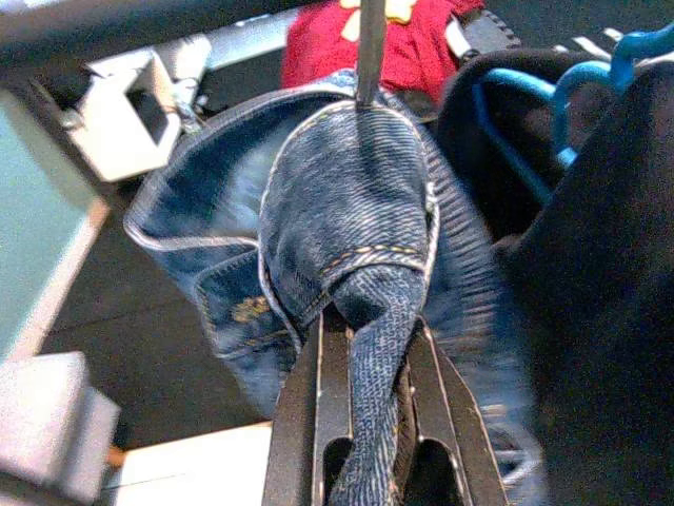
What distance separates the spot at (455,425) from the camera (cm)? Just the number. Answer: 7
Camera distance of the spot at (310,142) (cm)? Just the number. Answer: 10
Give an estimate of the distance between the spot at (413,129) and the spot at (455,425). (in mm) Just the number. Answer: 63
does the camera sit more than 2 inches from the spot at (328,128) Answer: yes
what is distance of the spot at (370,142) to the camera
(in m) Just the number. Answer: 0.10
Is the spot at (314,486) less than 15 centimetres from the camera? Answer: yes
